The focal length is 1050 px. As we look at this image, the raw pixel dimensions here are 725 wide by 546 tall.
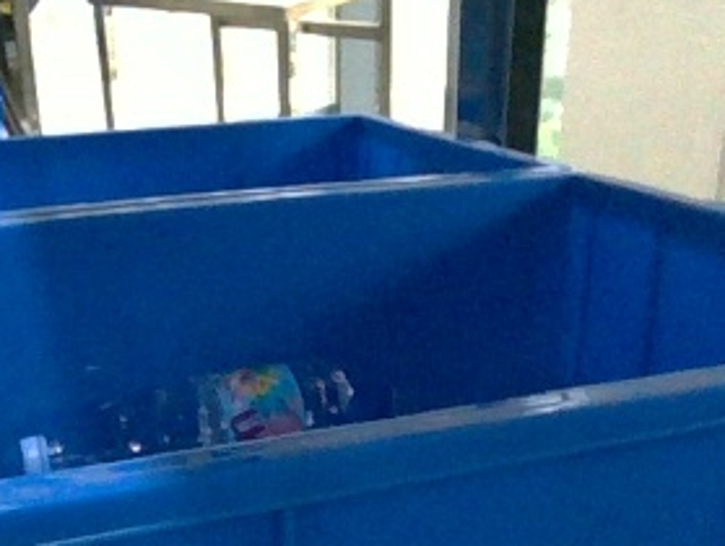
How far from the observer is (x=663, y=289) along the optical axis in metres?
0.638

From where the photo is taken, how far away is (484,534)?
328mm

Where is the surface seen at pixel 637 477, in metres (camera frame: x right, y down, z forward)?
(0.088, 0.067, 0.349)

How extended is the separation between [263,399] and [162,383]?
63mm

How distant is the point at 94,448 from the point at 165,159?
14.31 inches

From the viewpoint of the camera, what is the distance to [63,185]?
884 mm

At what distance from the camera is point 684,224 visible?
2.050ft

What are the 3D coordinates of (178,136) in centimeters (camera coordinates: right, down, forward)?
(-16.5, -12.2, 92.4)

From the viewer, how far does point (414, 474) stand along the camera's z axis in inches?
12.02

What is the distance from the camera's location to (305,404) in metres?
0.644

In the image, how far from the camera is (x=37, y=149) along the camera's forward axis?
876 millimetres

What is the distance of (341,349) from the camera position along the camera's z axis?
67.7cm

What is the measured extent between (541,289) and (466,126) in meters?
0.214

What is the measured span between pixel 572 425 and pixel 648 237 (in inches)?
13.70

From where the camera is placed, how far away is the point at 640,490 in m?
0.351

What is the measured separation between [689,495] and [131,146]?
0.651 m

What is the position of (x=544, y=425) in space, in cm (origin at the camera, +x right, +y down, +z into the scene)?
(5.4, 4.6, 32.3)
